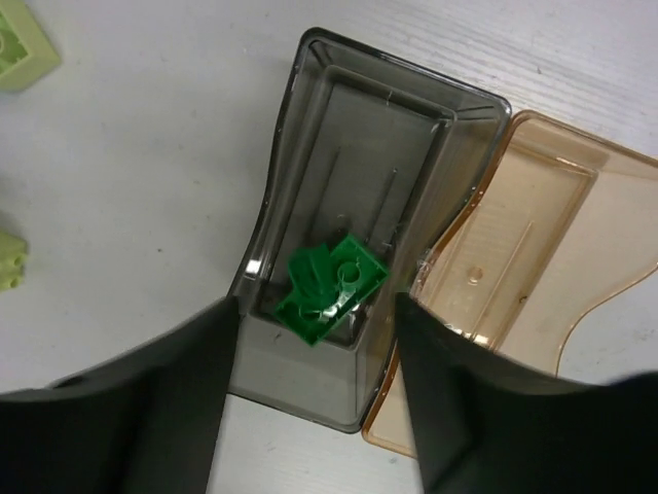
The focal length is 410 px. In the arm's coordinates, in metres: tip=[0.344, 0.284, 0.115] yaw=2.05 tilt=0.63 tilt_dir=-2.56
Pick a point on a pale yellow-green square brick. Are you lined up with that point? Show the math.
Pale yellow-green square brick: pixel (28, 56)
Where the gripper would land if lowered vertically: (331, 252)
Gap right in the picture ≈ -0.142 m
Gap up in the picture ≈ 0.098 m
Picture right, in the arm's axes = (cos(yaw), sin(yaw)) = (cos(2.05), sin(2.05)) = (-0.461, 0.887)
Picture up, in the arm's axes = (-sin(yaw), cos(yaw)) = (-0.887, -0.461)
Move = gap right * picture right + gap up * picture up = -0.142 * (-0.461, 0.887) + 0.098 * (-0.887, -0.461) = (-0.021, -0.171) m
Target = tip + move = (0.344, 0.284) + (-0.021, -0.171) = (0.323, 0.113) m
Length of the move = sqrt((-0.021)^2 + (-0.171)^2) = 0.172 m
Lined up (within 0.02 m)? 0.172 >= 0.02, so no
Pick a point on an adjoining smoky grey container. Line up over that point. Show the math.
Adjoining smoky grey container: pixel (385, 146)
Where the gripper would land if lowered vertically: (331, 252)
Gap right in the picture ≈ 0.028 m
Gap up in the picture ≈ 0.054 m
Picture right, in the arm's axes = (cos(yaw), sin(yaw)) = (cos(2.05), sin(2.05)) = (-0.461, 0.887)
Picture up, in the arm's axes = (-sin(yaw), cos(yaw)) = (-0.887, -0.461)
Move = gap right * picture right + gap up * picture up = 0.028 * (-0.461, 0.887) + 0.054 * (-0.887, -0.461) = (-0.061, 0.000) m
Target = tip + move = (0.344, 0.284) + (-0.061, 0.000) = (0.283, 0.284) m
Length of the move = sqrt((-0.061)^2 + 0.000^2) = 0.061 m
Already lined up (within 0.02 m)? 0.061 >= 0.02, so no
